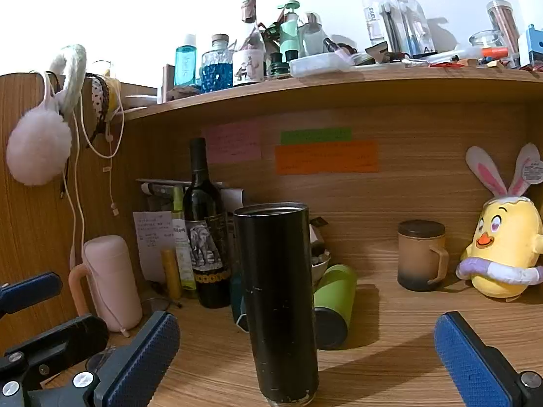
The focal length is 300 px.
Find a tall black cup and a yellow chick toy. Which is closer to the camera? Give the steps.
Tall black cup: at (271, 233), depth: about 23.1 cm
Yellow chick toy: at (508, 241), depth: about 40.5 cm
Depths: 23.1 < 40.5
Closer: tall black cup
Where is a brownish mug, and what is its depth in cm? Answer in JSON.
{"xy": [422, 239], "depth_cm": 49.9}
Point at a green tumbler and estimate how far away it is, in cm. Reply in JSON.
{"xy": [334, 294], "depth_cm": 41.6}
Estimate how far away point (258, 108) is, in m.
0.51
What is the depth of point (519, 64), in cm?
36.7
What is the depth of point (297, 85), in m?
0.36
